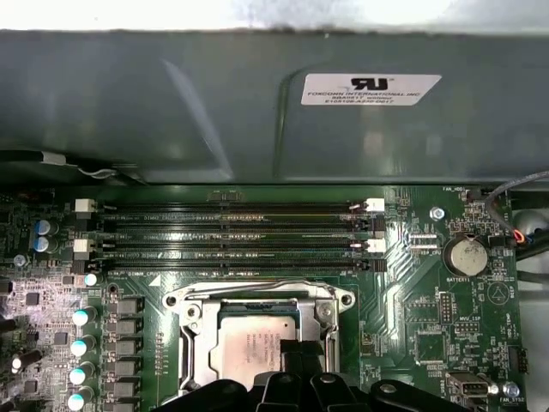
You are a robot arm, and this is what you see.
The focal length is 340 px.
the coin battery seen at (469, 255) distance from lens (m) = 0.181
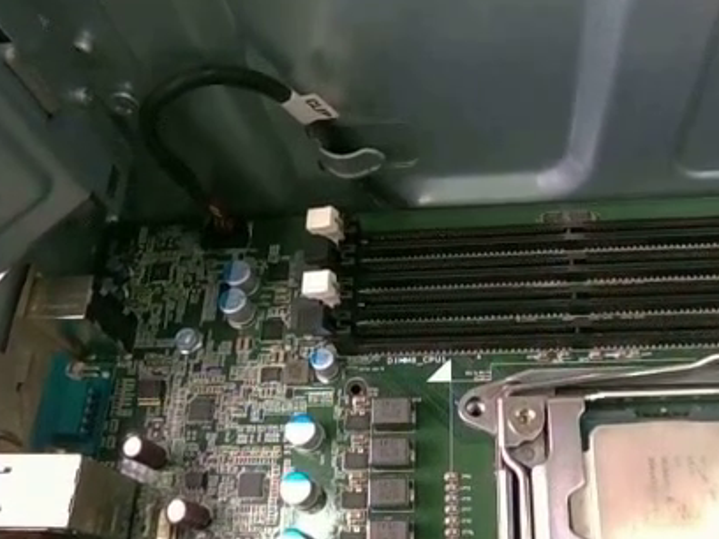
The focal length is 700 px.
the cpu seen at (686, 506) distance from lens (m) = 0.150
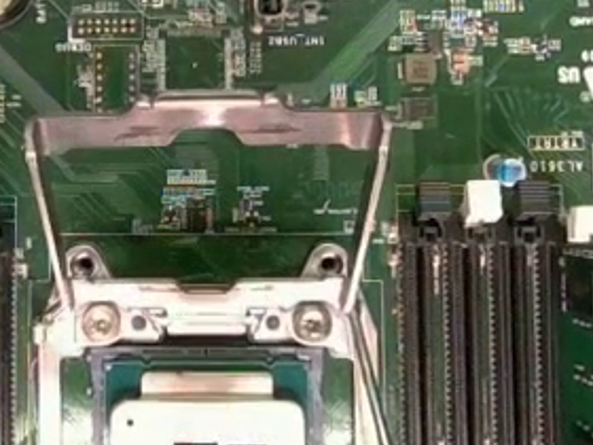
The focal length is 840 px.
the cpu seen at (210, 414) distance from lens (m) = 0.186
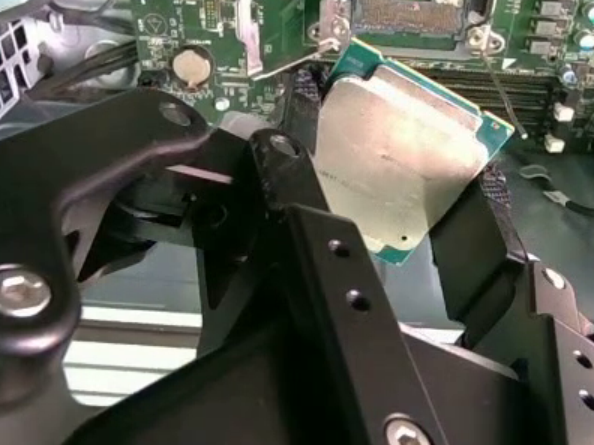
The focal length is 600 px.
the surface at (101, 134) distance from lens (m) = 0.093
